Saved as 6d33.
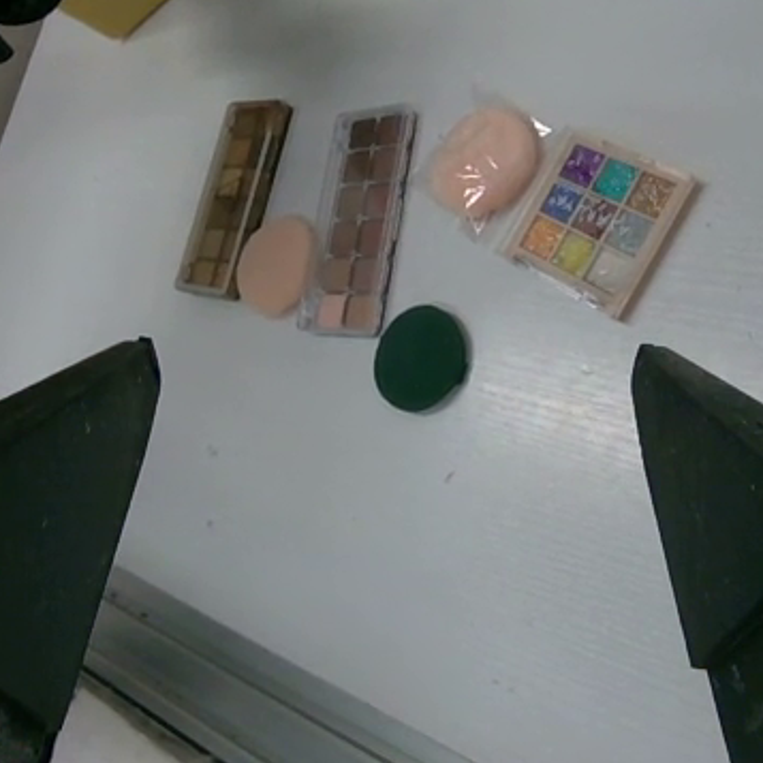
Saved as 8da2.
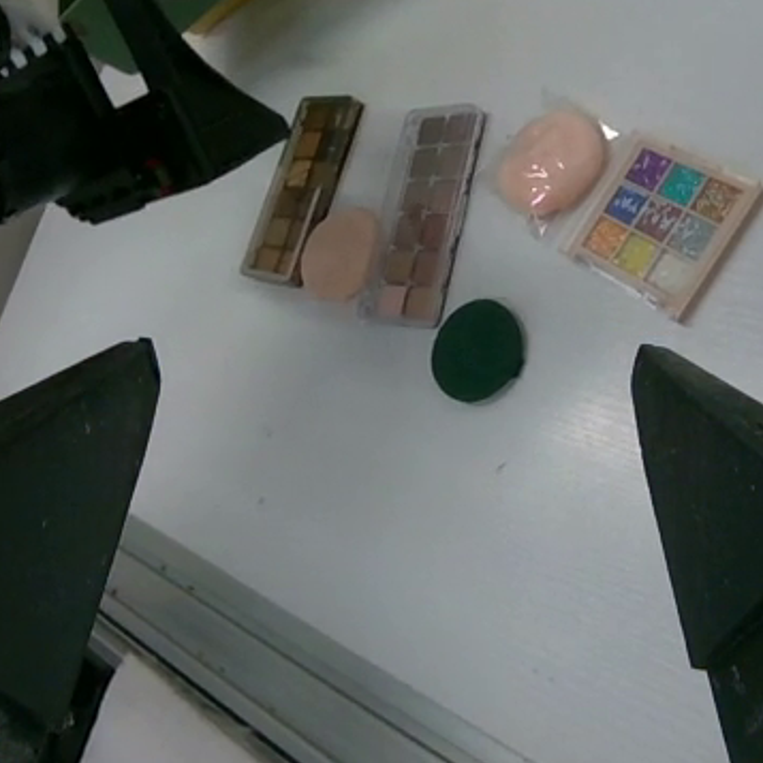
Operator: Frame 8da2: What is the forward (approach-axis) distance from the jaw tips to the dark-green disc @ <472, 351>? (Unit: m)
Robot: around 0.152m
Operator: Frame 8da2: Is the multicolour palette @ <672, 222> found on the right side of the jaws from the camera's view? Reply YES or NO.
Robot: YES
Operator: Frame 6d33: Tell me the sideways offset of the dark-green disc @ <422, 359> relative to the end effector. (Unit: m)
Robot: right: 0.004m
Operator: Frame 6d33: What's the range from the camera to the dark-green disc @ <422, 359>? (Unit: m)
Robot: around 0.408m
